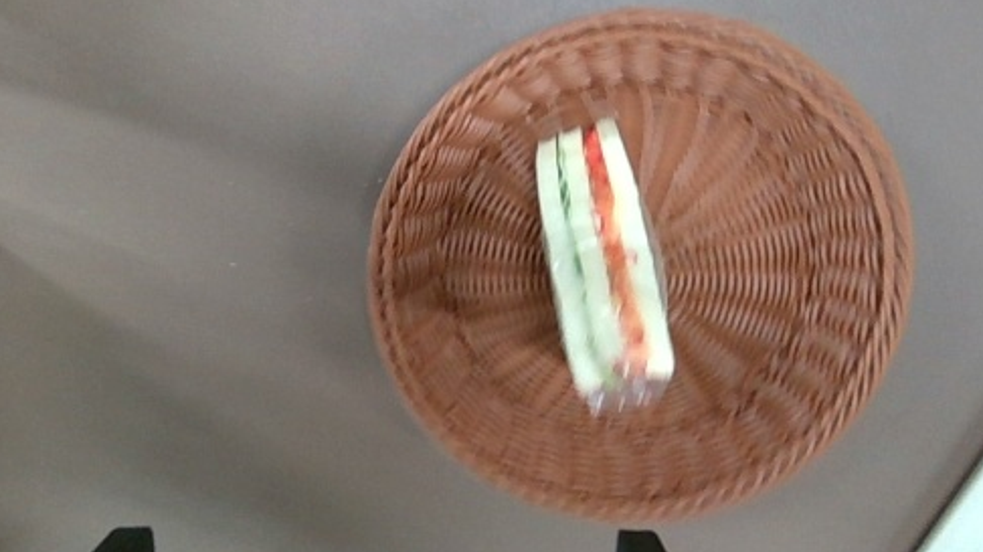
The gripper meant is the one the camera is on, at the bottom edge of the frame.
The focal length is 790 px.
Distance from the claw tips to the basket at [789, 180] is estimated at 0.366 m.
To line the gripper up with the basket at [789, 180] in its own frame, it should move 0.207 m to the right and 0.066 m up.
